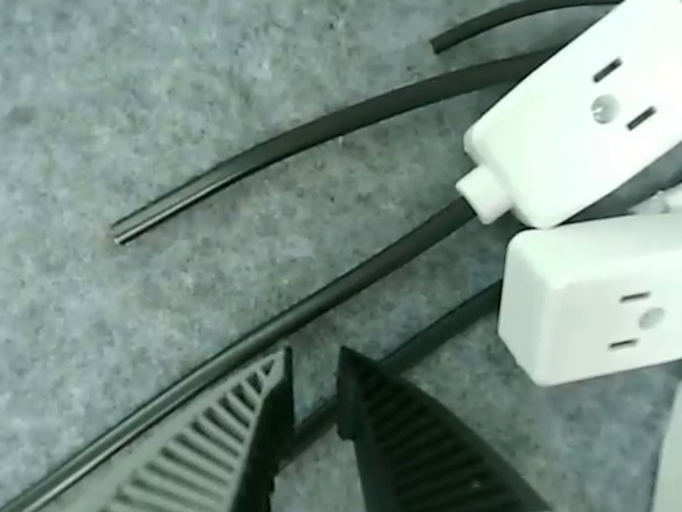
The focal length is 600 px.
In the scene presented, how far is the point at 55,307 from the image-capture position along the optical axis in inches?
5.27

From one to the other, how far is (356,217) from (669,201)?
0.251 ft

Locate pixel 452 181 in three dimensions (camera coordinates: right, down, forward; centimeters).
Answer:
(2.6, -1.7, 13.7)

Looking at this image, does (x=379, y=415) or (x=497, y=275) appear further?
(x=497, y=275)

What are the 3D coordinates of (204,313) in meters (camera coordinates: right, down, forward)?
(-0.031, 0.013, 0.137)

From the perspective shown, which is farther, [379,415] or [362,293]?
[362,293]

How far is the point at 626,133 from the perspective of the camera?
0.123 m

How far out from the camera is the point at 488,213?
0.129 meters

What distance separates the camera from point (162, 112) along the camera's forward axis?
12.9 centimetres

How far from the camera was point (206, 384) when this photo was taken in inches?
5.33

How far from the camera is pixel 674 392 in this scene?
0.153m

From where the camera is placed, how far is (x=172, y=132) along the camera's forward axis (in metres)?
0.129

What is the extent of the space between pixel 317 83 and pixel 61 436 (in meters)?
0.099

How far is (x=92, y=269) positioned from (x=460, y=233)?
0.084 meters

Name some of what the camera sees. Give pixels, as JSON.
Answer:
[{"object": "black cable", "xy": [197, 384]}]

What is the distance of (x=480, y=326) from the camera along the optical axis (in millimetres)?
147

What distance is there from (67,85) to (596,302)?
0.118 m
